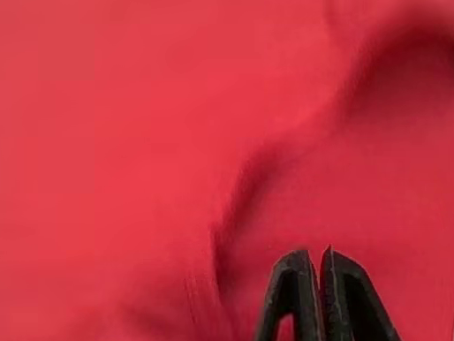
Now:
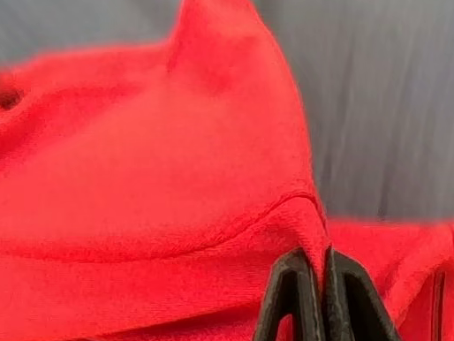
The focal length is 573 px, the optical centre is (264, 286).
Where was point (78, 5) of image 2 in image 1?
out of view
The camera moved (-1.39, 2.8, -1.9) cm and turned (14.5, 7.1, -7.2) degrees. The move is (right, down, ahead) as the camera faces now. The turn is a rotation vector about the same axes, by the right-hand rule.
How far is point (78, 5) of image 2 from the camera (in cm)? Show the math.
In image 1: out of view, so can't triangulate
Estimated depth ~ 27.9 cm
